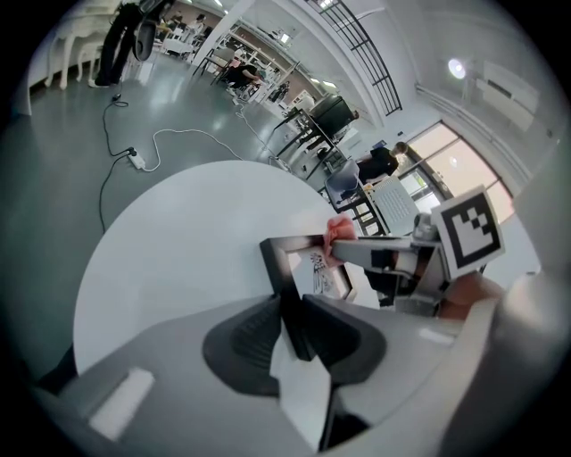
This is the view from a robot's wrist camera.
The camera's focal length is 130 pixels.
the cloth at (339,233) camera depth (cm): 18
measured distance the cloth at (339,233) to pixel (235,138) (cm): 172
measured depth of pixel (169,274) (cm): 6
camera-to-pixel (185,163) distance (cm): 78
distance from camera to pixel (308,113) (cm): 167
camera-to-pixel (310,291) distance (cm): 14
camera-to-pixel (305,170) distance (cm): 243
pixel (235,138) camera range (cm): 134
